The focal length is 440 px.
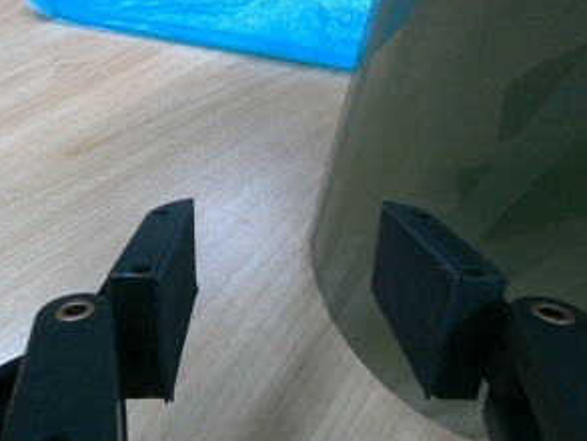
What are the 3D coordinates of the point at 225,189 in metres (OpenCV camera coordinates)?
(-0.035, -0.016, 0.216)

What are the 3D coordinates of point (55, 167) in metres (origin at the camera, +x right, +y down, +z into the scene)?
(-0.117, -0.026, 0.201)

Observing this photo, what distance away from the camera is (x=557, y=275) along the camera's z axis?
0.097 metres

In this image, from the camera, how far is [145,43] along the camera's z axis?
27.1 cm

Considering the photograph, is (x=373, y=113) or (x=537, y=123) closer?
(x=537, y=123)

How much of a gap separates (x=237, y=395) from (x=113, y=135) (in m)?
0.146

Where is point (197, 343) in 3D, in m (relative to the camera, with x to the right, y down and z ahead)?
(-0.038, 0.049, 0.169)

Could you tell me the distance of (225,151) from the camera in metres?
0.231

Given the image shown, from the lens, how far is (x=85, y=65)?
24.7 cm

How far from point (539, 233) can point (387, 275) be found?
3.3 centimetres

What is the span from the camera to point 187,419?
0.501 ft

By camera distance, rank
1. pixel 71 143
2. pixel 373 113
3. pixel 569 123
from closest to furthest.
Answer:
pixel 569 123, pixel 373 113, pixel 71 143

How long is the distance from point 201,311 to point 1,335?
7.7cm

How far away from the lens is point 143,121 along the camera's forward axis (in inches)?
9.10

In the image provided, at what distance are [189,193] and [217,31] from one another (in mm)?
135

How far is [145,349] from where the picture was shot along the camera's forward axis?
73mm

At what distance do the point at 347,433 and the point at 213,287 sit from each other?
77mm

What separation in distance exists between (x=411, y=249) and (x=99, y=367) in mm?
62

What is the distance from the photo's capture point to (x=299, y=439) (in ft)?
0.520

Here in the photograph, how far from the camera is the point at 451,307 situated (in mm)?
77

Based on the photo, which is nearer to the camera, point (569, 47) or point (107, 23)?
point (569, 47)

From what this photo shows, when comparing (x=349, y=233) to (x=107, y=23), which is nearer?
(x=349, y=233)

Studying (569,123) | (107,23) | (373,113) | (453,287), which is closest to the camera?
(453,287)
